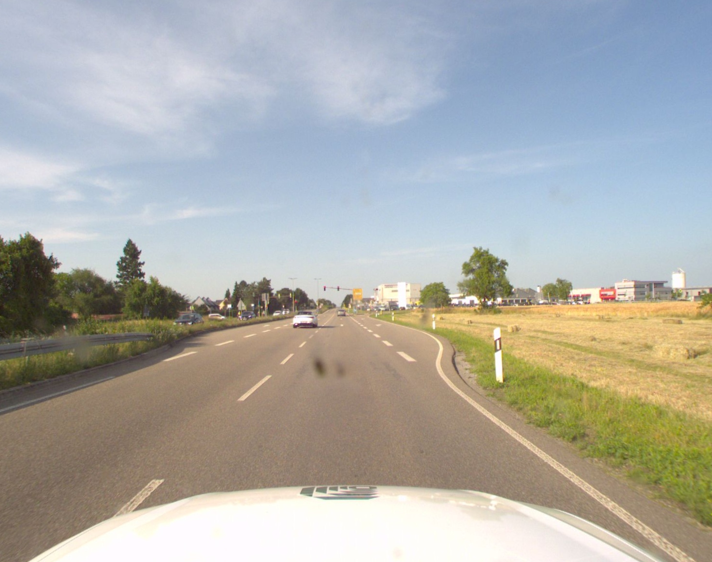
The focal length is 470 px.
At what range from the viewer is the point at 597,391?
344 inches

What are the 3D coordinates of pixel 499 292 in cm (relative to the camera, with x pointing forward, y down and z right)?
(6213, 159, 1856)

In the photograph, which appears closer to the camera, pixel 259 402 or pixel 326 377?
pixel 259 402

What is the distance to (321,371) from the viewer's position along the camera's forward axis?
1138 cm

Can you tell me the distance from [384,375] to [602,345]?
12.4 meters

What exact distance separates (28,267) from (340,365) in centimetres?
3837

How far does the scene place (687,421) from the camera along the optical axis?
6448 millimetres

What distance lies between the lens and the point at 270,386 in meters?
9.17

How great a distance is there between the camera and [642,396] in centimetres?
899

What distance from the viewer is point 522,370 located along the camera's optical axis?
11.6 m

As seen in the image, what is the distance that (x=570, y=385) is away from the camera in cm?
938

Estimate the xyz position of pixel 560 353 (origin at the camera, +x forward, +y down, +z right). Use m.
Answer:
(16.58, 2.52, 7.09)

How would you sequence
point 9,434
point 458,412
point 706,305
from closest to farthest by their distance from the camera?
point 9,434 → point 458,412 → point 706,305

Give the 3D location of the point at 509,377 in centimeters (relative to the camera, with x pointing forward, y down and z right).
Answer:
(989, 201, 318)

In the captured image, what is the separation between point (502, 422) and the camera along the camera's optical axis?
6.20 m

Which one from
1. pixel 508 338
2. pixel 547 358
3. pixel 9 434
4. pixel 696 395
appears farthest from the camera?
pixel 508 338

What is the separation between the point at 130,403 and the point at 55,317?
50.4 meters

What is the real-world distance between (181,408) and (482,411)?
15.0 feet

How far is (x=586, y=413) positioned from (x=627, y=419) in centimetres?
50

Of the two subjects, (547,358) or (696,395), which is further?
(547,358)

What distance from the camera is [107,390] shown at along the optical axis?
8567 mm

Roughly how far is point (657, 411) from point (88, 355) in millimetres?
13114

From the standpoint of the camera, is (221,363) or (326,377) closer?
(326,377)
